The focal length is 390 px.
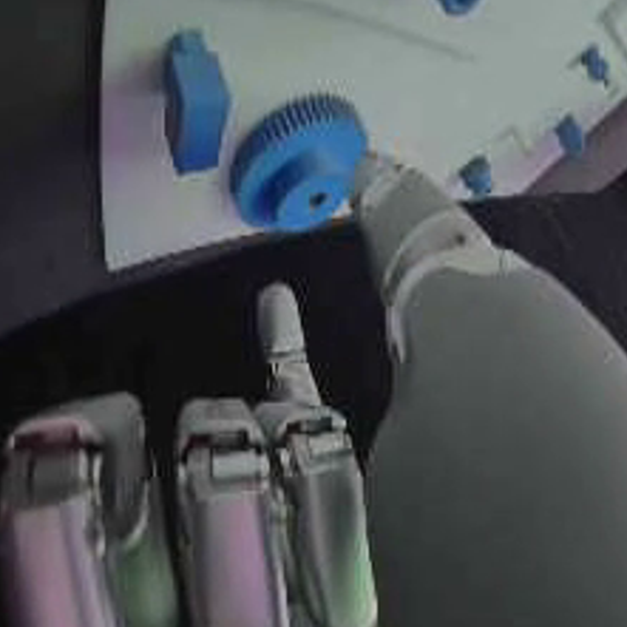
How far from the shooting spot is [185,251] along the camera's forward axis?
0.182 metres

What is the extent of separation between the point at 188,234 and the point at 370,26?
0.104 m

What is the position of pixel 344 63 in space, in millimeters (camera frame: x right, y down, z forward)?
(8, -70, 124)

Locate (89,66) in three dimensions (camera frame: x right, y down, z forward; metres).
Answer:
(-0.063, -0.054, 0.090)

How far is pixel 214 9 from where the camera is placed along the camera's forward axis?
3.37 inches

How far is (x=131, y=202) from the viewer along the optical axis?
133 mm

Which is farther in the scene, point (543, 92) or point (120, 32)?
point (543, 92)

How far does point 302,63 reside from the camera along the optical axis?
0.116 meters

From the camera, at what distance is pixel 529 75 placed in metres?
0.177

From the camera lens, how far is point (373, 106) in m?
0.153

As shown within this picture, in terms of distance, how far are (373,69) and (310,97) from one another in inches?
0.98

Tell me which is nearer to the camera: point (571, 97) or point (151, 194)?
point (151, 194)

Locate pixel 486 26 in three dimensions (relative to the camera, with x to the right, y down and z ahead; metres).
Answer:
(0.066, -0.096, 0.131)

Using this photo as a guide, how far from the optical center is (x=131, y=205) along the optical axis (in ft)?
0.440

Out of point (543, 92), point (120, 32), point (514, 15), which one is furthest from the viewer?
point (543, 92)

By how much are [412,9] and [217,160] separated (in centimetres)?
7.4

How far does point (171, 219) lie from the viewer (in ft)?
0.508

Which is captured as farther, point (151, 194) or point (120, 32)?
point (151, 194)

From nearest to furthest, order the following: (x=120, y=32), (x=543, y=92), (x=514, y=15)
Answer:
(x=120, y=32)
(x=514, y=15)
(x=543, y=92)

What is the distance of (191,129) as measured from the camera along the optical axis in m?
0.089

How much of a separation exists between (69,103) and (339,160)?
0.317ft

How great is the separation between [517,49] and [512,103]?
5.2 cm

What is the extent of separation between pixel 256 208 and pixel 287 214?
0.043ft
